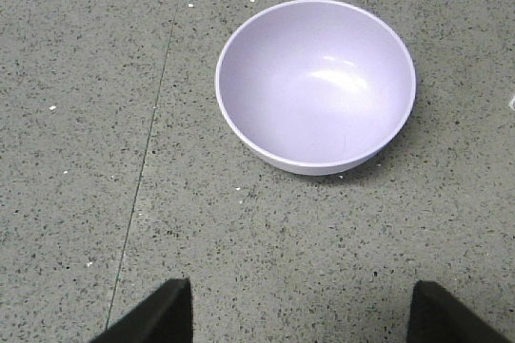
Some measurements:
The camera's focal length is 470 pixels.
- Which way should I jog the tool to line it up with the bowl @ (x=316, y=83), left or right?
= right
